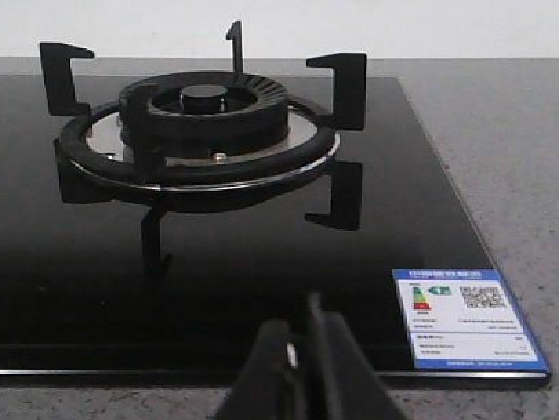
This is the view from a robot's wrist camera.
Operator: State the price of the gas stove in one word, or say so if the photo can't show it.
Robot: Unknown
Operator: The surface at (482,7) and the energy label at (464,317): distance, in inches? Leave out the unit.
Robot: 19.9
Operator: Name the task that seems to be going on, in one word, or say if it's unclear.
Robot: Unclear
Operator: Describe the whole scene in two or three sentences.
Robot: A glossy black cooktop with a round burner and black pot supports is set in a speckled grey countertop. A blue and white label with a QR code is stuck near its front right corner. Dark, blurry gripper fingers reach in from the bottom of the view, and the wall behind is pale.
